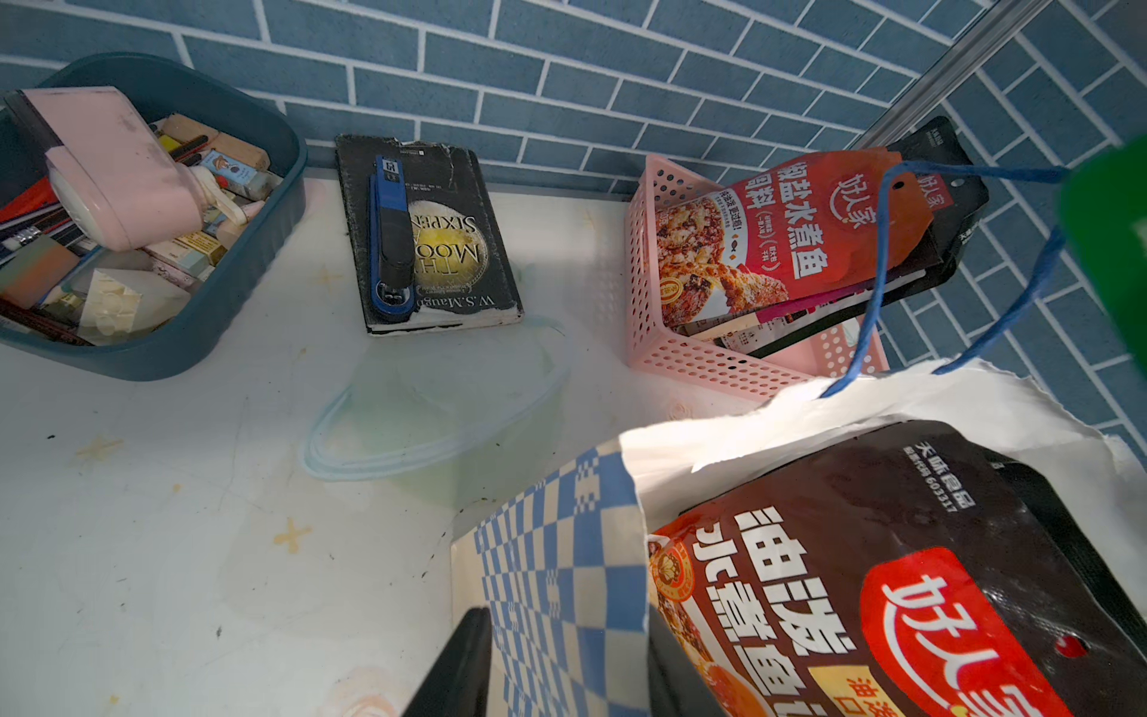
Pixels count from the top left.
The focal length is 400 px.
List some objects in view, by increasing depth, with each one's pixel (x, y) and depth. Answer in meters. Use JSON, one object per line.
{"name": "black seasoning packet", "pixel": [911, 569], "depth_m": 0.155}
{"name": "pink plastic device", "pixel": [112, 175], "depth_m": 0.263}
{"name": "dark teal plastic bin", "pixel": [158, 88], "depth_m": 0.333}
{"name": "black seasoning packet", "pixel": [940, 251], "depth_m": 0.338}
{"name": "black seasoning packet", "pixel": [464, 278], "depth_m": 0.403}
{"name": "orange seasoning packet", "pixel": [802, 227], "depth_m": 0.407}
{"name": "pink plastic basket", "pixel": [653, 348], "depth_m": 0.425}

